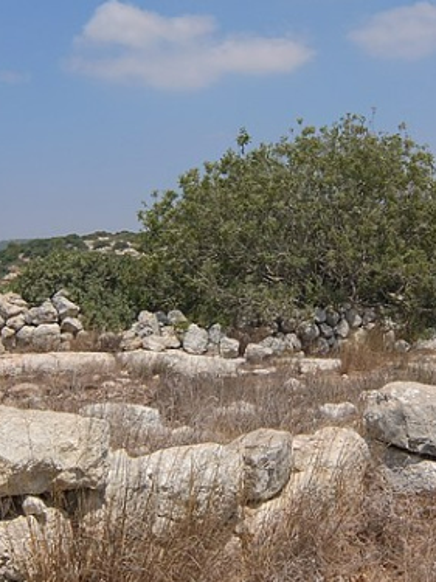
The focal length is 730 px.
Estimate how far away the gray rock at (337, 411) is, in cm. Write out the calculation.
Endpoints: (319, 412), (357, 409)
Actual size ≈ 34.3 cm
Apparent size = √((357 − 319)² + (412 − 409)²) = 38 px
Distance = focal length × actual size / apparent size = 730 × 34.3 / 38 = 658.9 cm
